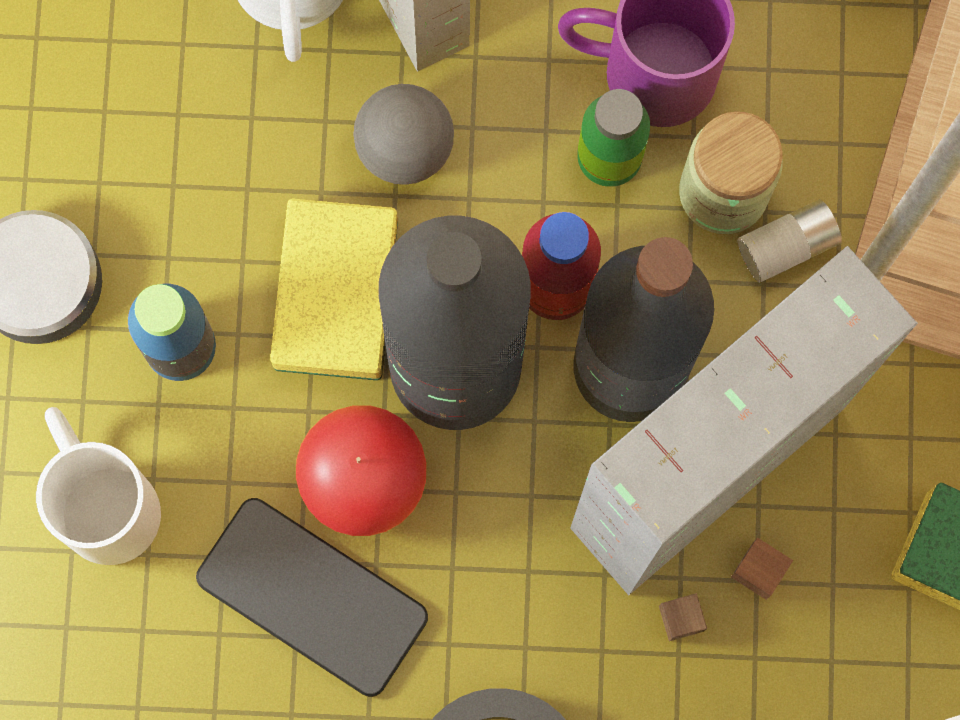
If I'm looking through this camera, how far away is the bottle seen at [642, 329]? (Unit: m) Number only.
1.48
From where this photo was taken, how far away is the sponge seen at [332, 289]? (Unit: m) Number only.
1.68
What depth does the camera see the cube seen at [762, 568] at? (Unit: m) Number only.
1.65
